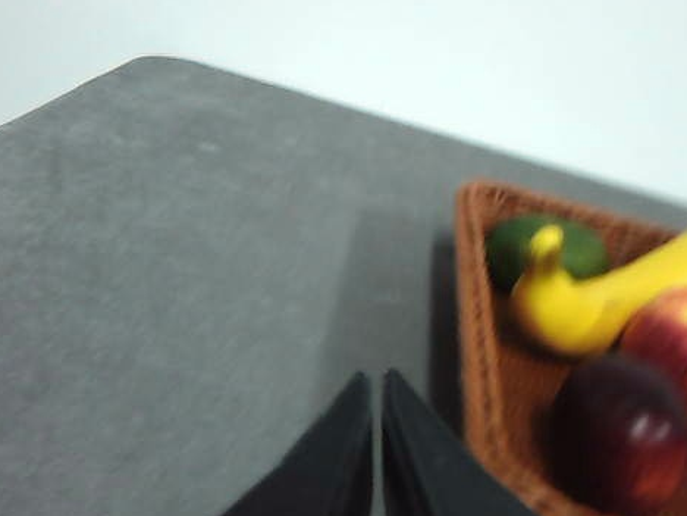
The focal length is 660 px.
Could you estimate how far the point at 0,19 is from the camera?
2.356 feet

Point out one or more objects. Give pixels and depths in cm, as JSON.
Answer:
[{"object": "green fruit", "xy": [511, 253], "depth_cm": 41.4}, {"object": "basket", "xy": [485, 363], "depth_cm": 28.2}, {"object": "plum", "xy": [620, 432], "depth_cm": 27.4}]

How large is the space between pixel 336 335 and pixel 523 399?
10.7 cm

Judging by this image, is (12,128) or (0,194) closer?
(0,194)

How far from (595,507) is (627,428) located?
0.040 meters

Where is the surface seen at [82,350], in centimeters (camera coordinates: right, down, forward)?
(-12.1, 4.3, 32.1)

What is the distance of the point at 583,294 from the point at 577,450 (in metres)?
0.105

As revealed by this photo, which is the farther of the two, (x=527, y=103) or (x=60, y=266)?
(x=527, y=103)

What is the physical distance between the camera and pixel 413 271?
1.506 feet

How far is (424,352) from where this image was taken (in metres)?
0.384

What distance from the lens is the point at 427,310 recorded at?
16.58 inches

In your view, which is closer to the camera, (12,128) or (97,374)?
(97,374)

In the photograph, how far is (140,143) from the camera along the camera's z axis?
52.9 cm

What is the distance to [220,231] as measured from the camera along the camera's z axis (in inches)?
17.45

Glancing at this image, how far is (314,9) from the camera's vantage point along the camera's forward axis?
0.684 m

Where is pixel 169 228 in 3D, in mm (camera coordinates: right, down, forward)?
(-110, -19, 430)

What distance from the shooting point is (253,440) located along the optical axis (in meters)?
0.300

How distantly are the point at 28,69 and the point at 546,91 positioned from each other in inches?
22.17
